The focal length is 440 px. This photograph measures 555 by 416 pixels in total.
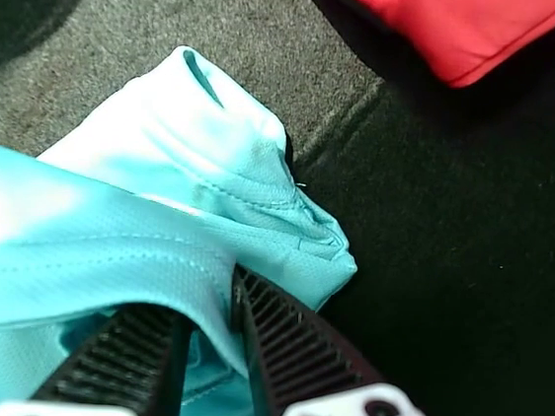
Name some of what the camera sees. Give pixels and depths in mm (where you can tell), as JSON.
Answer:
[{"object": "red shirt", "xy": [444, 19]}, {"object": "table", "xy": [444, 275], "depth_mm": 197}, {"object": "teal shirt", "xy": [150, 205]}]

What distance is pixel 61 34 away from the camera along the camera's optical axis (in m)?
0.217

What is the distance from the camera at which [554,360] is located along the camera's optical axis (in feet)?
0.627

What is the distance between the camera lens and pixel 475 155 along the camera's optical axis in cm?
19.9

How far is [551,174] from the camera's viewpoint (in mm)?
197

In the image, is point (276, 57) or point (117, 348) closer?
point (117, 348)

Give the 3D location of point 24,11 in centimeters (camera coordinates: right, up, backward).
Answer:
(-12.6, 9.8, -22.0)

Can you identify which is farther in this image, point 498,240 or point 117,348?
point 498,240

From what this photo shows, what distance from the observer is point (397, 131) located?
0.202 m

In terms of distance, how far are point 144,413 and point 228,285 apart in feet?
0.178

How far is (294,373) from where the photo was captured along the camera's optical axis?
0.089m

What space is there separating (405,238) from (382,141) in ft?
0.146

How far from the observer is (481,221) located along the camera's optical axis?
0.648 feet

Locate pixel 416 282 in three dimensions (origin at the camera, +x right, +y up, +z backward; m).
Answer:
(0.061, -0.033, -0.197)

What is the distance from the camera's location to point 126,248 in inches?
4.62

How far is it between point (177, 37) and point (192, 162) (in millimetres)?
71

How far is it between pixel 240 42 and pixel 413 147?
93 millimetres
